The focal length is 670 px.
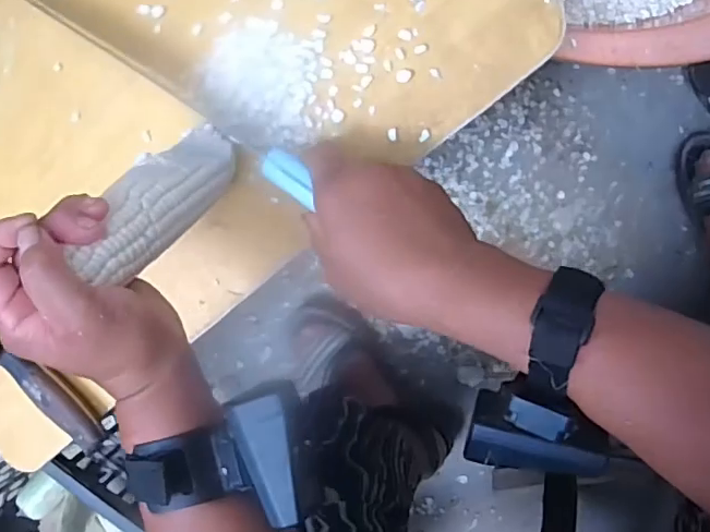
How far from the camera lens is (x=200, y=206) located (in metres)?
0.379

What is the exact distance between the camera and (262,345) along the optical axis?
81.2cm

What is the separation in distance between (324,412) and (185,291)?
198 millimetres

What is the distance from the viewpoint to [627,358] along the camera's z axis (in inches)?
10.34

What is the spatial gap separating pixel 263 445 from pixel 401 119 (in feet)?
0.693

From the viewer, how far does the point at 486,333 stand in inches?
12.26

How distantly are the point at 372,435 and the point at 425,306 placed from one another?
328 mm

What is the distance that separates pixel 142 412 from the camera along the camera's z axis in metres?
0.308

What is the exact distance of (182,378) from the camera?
1.049 feet

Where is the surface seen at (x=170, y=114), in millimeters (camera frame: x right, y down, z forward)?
(-123, -105, 435)

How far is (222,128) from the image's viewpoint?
1.375 ft

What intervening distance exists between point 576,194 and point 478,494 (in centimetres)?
37.1

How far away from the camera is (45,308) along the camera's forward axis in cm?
27.2

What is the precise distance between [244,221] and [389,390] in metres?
0.352

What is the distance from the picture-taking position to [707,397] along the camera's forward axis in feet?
0.784

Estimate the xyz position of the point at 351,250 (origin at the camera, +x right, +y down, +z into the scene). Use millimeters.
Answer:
(-2, -8, 338)

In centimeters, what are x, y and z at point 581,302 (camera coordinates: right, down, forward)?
(10.1, 1.5, 28.7)

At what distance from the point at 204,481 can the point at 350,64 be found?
0.257 meters
